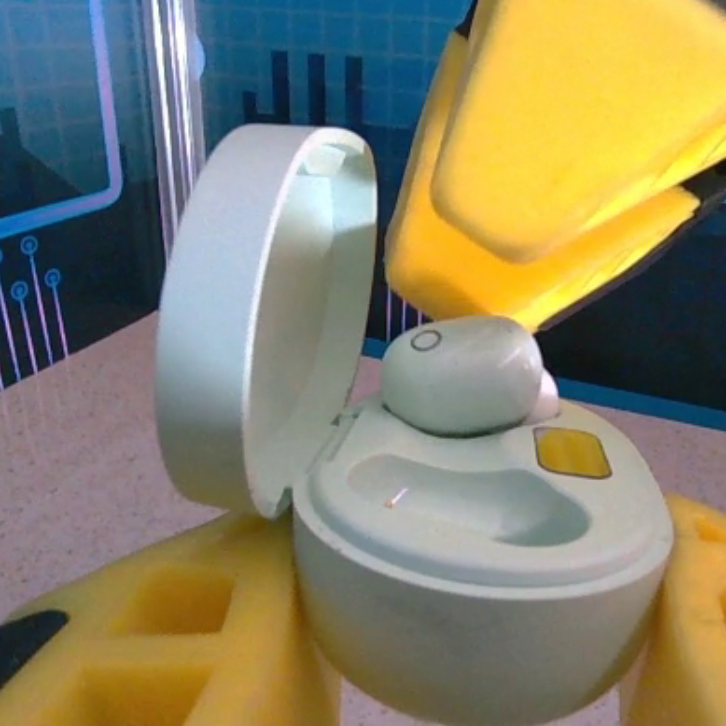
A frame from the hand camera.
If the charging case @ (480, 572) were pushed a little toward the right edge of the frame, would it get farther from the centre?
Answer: Yes.
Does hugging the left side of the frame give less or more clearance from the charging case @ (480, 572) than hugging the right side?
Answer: More.
